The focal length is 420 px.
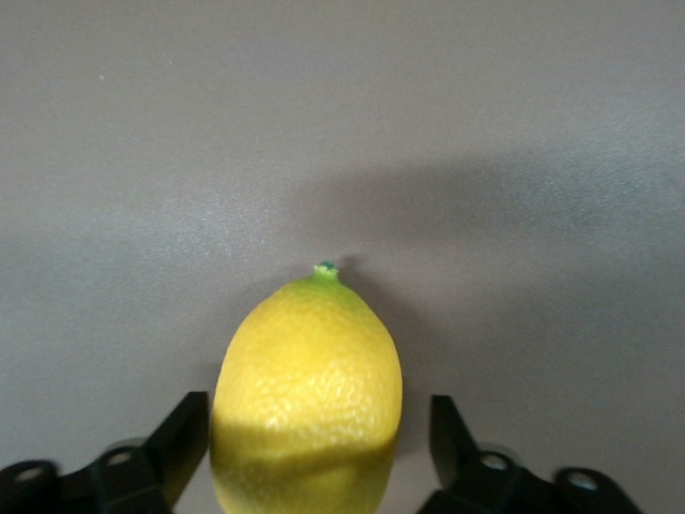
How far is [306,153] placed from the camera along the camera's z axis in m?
0.165

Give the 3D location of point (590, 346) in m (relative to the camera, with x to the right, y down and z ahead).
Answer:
(0.100, 0.035, 0.168)

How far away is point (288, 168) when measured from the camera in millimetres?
166

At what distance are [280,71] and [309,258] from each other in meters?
0.075

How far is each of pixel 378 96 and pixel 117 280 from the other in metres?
0.131

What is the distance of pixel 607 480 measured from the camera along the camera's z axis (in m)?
0.098

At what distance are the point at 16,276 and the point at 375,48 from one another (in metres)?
0.176

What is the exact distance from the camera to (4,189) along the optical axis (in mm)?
172

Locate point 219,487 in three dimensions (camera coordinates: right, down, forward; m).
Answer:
(-0.037, 0.067, 0.121)

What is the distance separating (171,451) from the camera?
12.3 cm

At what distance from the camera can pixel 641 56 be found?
0.515ft

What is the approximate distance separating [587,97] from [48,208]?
0.222m

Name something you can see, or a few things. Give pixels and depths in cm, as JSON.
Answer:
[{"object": "lemon", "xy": [309, 384], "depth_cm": 11.3}]

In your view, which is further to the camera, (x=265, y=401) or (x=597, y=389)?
(x=597, y=389)

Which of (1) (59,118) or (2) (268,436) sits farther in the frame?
(1) (59,118)

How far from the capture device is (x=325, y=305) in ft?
0.424

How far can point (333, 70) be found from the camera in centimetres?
16.2
